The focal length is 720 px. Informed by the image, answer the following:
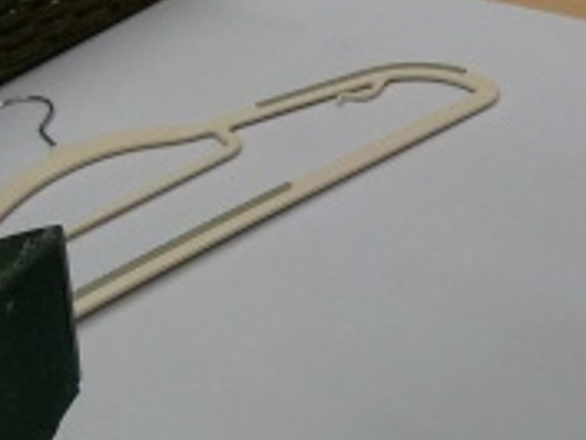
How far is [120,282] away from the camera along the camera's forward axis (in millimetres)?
310

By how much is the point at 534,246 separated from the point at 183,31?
0.299 meters

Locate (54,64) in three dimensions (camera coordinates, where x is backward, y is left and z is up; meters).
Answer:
(-0.480, 0.155, 0.102)

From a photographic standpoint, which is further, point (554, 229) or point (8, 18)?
point (8, 18)

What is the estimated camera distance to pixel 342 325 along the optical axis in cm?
27.9

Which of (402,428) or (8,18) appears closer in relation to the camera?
(402,428)

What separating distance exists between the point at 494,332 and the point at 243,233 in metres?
0.121

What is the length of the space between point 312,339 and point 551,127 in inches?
6.79

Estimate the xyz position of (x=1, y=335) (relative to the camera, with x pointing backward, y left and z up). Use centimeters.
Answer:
(-7.7, 3.0, -1.2)

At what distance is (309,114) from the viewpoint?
39.6 centimetres

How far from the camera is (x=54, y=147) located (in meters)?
0.405

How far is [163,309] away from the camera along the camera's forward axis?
29.9 centimetres

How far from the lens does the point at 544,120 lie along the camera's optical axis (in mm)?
360

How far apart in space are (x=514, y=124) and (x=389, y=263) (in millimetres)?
117

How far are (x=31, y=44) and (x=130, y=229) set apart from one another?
19.5 cm

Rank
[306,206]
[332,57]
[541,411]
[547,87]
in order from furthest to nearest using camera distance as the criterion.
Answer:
[332,57]
[547,87]
[306,206]
[541,411]

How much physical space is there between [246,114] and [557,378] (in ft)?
0.736

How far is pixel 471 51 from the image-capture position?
1.387 ft

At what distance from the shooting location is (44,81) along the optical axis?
46.5 cm

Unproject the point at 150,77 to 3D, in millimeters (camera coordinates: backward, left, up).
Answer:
(-449, 87, 88)

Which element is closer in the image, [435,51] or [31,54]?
[435,51]

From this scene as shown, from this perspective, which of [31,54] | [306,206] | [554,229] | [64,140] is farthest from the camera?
[31,54]

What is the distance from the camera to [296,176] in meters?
0.354
